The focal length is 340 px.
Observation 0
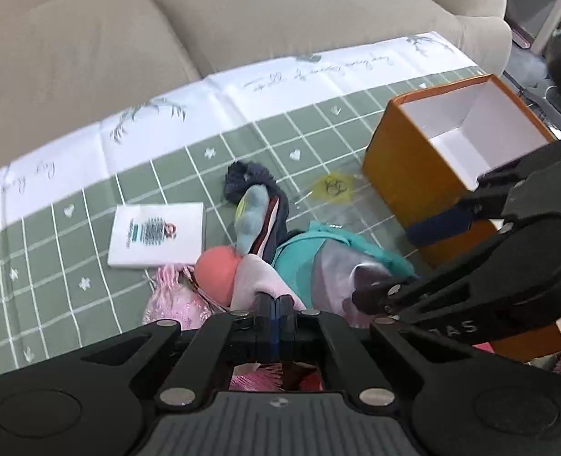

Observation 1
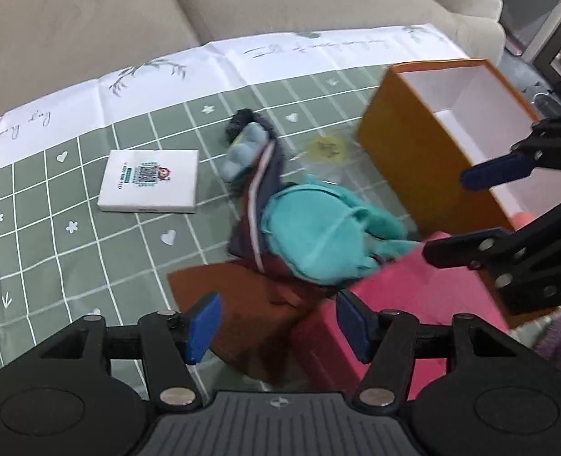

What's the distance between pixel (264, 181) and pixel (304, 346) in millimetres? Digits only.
146
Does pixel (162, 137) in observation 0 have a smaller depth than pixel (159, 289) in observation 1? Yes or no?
no
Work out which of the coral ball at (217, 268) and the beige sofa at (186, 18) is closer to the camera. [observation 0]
coral ball
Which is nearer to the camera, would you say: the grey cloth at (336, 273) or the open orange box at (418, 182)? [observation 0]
grey cloth
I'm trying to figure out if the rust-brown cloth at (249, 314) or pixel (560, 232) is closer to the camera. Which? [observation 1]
pixel (560, 232)
